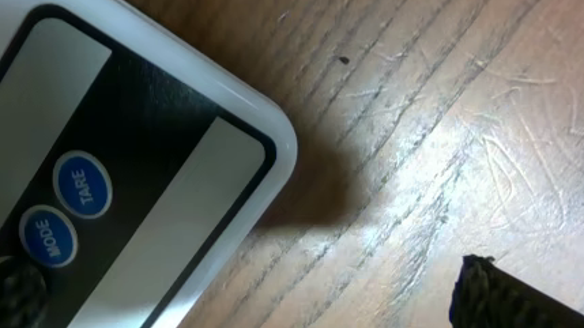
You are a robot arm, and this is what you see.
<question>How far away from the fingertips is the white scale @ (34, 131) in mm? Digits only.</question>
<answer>54</answer>
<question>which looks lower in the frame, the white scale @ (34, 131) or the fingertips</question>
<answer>the fingertips</answer>
